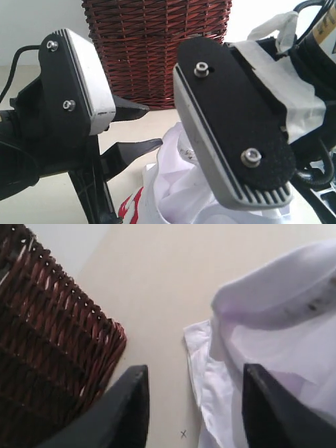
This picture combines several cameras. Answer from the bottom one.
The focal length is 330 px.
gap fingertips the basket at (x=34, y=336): 31.2 centimetres.
